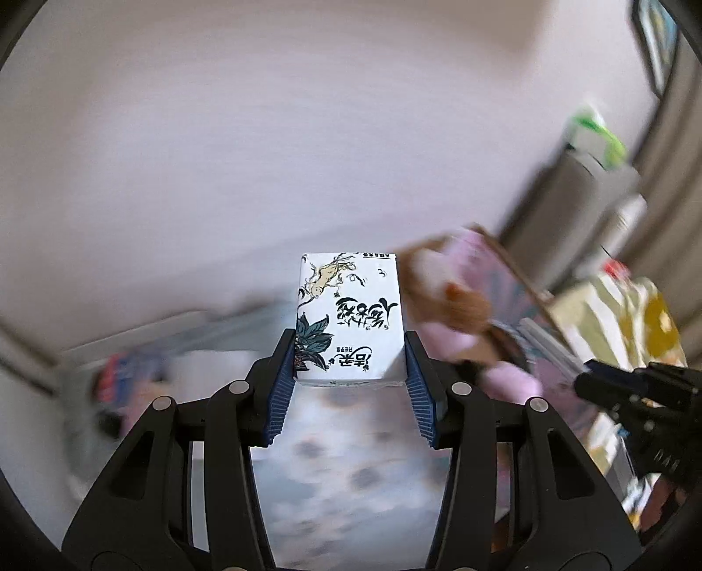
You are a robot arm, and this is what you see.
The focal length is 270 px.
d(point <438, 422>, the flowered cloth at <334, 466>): 9.1 inches
